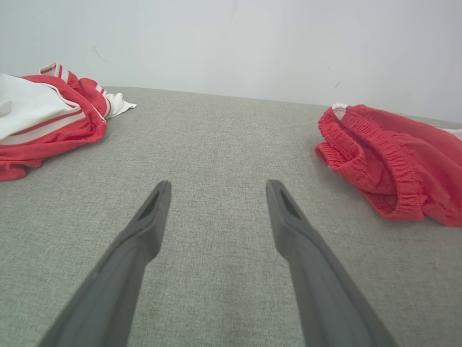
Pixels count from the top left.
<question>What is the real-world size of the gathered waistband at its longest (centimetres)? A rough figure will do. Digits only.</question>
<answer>12</answer>
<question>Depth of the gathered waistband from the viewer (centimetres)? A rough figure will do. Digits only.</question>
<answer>21</answer>
